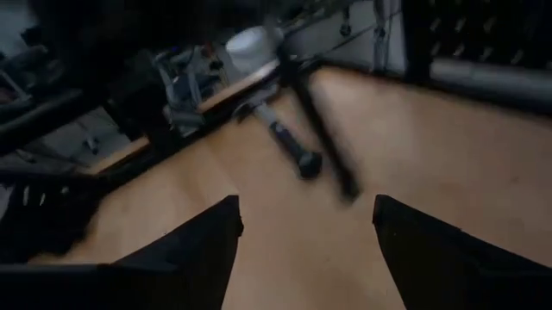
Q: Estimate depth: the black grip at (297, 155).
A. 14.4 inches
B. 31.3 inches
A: A
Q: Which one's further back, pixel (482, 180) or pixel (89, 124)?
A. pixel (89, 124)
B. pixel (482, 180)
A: A
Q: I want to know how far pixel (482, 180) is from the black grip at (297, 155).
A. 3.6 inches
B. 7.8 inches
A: B
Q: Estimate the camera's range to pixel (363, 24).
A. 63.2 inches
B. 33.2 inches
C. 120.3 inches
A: C
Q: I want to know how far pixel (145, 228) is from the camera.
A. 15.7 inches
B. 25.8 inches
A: A
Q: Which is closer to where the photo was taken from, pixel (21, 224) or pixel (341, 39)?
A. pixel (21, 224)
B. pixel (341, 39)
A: A
